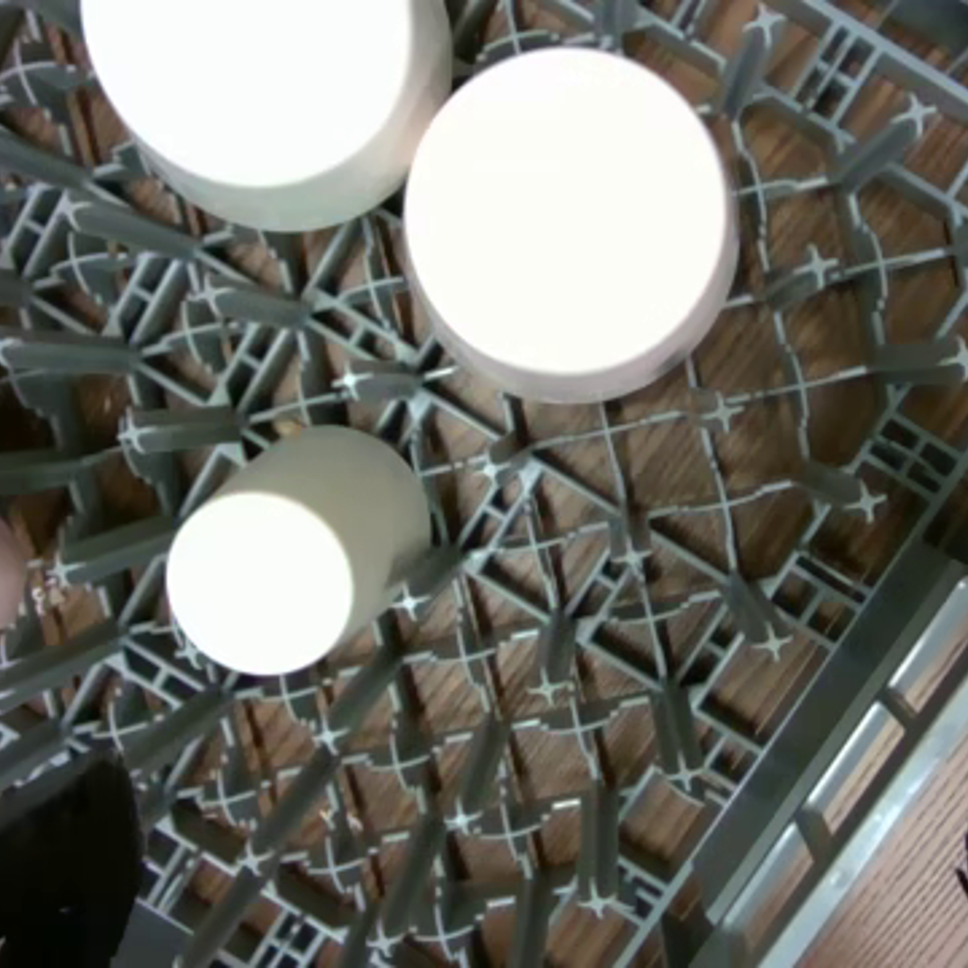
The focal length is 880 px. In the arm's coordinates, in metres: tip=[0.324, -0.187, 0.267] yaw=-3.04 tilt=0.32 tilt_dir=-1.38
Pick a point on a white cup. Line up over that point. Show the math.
White cup: pixel (299, 541)
Where the gripper would land: (576, 496)
Gap right in the picture ≈ -0.080 m
Gap up in the picture ≈ -0.002 m
Picture right, in the arm's axes = (cos(yaw), sin(yaw)) = (cos(-3.04), sin(-3.04)) = (-0.995, -0.101)
Picture up, in the arm's axes = (-sin(yaw), cos(yaw)) = (0.101, -0.995)
Move = gap right × picture right + gap up × picture up = -0.080 × (-0.995, -0.101) + (-0.002) × (0.101, -0.995) = (0.079, 0.010) m
Goal = tip + move = (0.324, -0.187) + (0.079, 0.010) = (0.403, -0.177) m
Distance to move = √(0.079² + 0.010²) = 0.080 m
Lined up already (within 0.02 m)? 0.080 ≥ 0.02, so no
